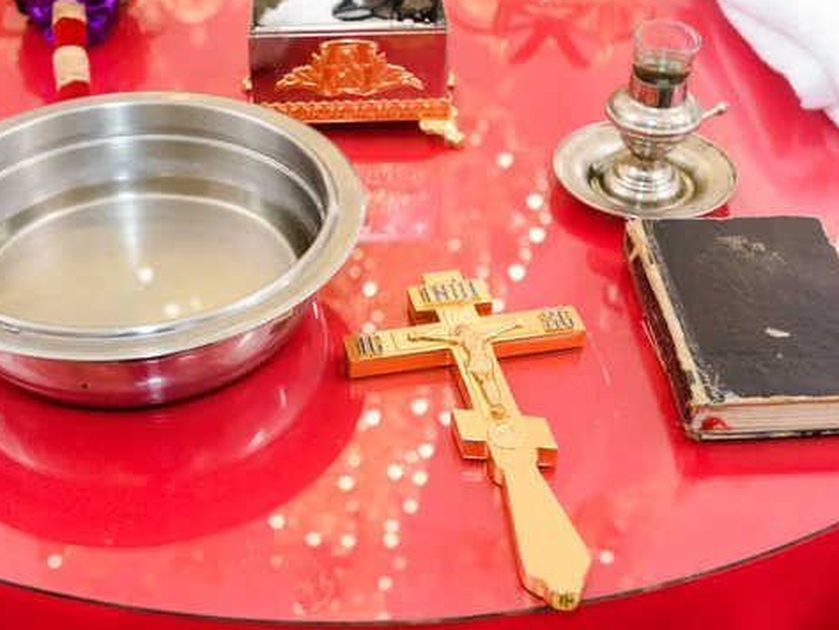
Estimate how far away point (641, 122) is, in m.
0.96
